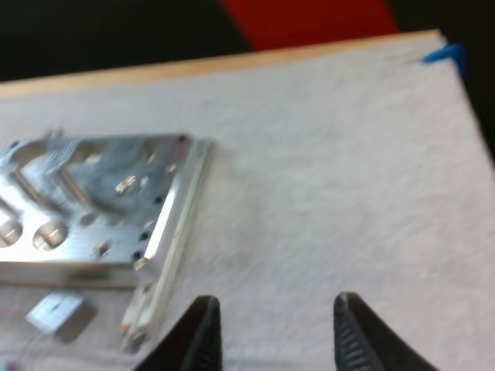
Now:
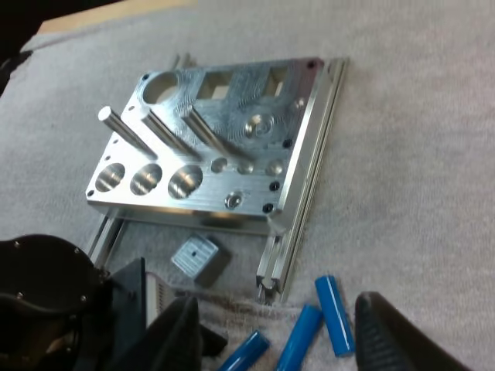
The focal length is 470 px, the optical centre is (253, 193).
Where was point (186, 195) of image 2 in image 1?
[50, 249]
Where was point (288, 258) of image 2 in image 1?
[155, 308]
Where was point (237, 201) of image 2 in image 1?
[105, 252]
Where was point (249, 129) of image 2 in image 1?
[121, 189]
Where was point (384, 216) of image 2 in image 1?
[247, 266]
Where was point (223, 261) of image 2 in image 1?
[87, 317]
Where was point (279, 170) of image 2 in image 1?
[149, 223]
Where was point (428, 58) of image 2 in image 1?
[281, 142]
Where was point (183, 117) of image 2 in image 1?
[53, 173]
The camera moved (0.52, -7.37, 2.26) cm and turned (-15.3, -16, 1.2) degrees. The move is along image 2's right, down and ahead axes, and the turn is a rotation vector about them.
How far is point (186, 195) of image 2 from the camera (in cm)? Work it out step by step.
Match in image 1: (50, 249)
Lens distortion: small
Corrected for the turn = (50, 249) rotated by (15.3, 16, -1.2) degrees = (192, 125)
Parallax in y = 125 - 195 = -70 px
Pixels from centre = 125 - 193 = -68 px
Depth = (focal length * move down - pixels from centre * move ahead) / parallax = (470 * (-7.37) - (-68) * 2.26) / (-70) = (-3463.9 - (-153.68)) / (-70) = -3310.22 / (-70) = 47.3 cm
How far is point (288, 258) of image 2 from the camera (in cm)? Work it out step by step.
Match in image 1: (155, 308)
Lens distortion: small
Corrected for the turn = (155, 308) rotated by (15.3, 16, -1.2) degrees = (290, 179)
Parallax in y = 179 - 258 = -79 px
Pixels from centre = 179 - 193 = -14 px
Depth = (focal length * move down - pixels from centre * move ahead) / parallax = (470 * (-7.37) - (-14) * 2.26) / (-79) = (-3463.9 - (-31.64)) / (-79) = -3432.26 / (-79) = 43.4 cm
